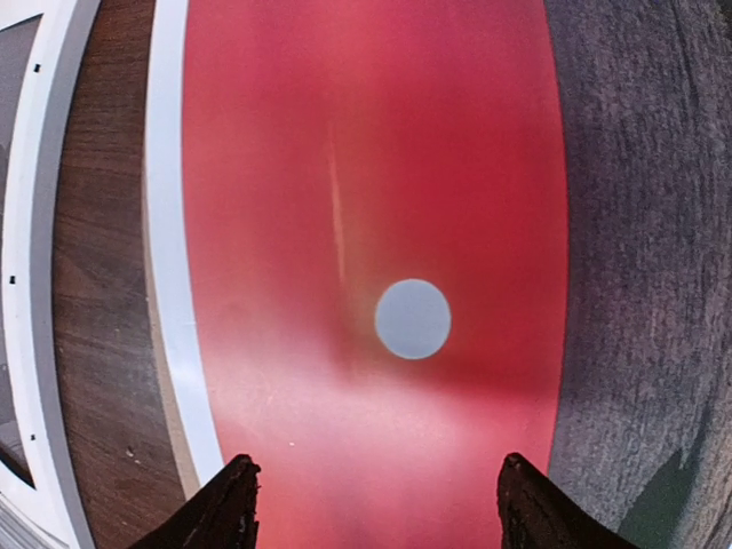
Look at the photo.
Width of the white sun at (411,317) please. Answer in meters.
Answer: Looks like 0.024m.
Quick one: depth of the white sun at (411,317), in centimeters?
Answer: 12.2cm from the camera.
